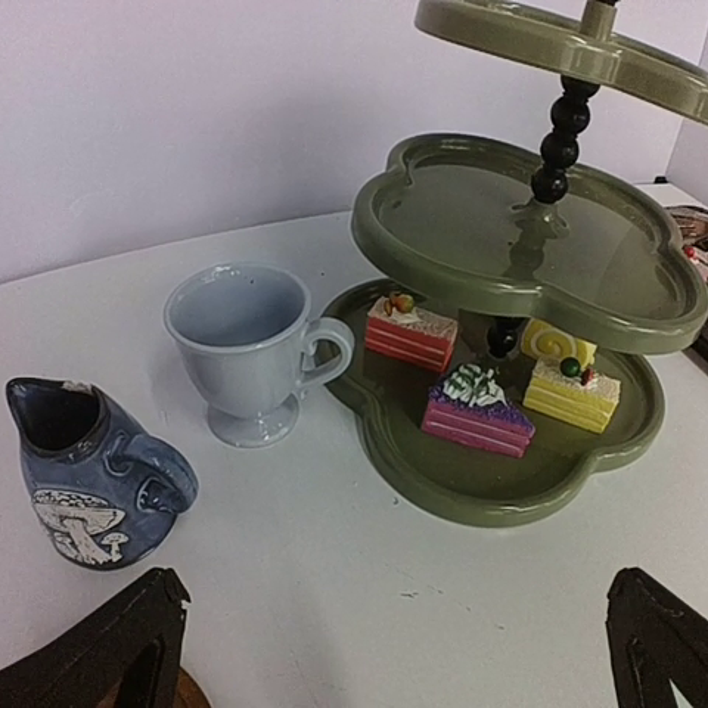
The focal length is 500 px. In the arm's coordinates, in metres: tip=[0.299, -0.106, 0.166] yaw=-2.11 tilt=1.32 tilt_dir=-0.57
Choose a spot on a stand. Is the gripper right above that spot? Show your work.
Stand: pixel (561, 450)
Where the gripper would land: below the image
Gap right in the image: about 0.128 m
Gap up in the image: about 0.170 m
Image right, in the arm's axes = (cos(yaw), sin(yaw)) = (cos(-2.11), sin(-2.11)) = (-0.513, -0.858)
Image up, in the arm's axes = (-sin(yaw), cos(yaw)) = (0.858, -0.513)
Move = gap right * image right + gap up * image up = 0.128 * (-0.513, -0.858) + 0.170 * (0.858, -0.513) = (0.080, -0.197) m
Target = tip + move = (0.299, -0.106) + (0.080, -0.197) = (0.379, -0.303) m
Length of the move = sqrt(0.080^2 + (-0.197)^2) = 0.213 m
Lined up (within 0.02 m)? 0.213 >= 0.02, so no
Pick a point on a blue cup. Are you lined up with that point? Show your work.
Blue cup: pixel (81, 472)
Where the gripper would land: below the image
Gap right in the image: about -0.144 m
Gap up in the image: about 0.081 m
Image right, in the arm's axes = (cos(yaw), sin(yaw)) = (cos(-2.11), sin(-2.11)) = (-0.513, -0.858)
Image up, in the arm's axes = (-sin(yaw), cos(yaw)) = (0.858, -0.513)
Move = gap right * image right + gap up * image up = -0.144 * (-0.513, -0.858) + 0.081 * (0.858, -0.513) = (0.143, 0.082) m
Target = tip + move = (0.299, -0.106) + (0.143, 0.082) = (0.442, -0.024) m
Length of the move = sqrt(0.143^2 + 0.082^2) = 0.165 m
Lined up (within 0.02 m)? 0.165 >= 0.02, so no
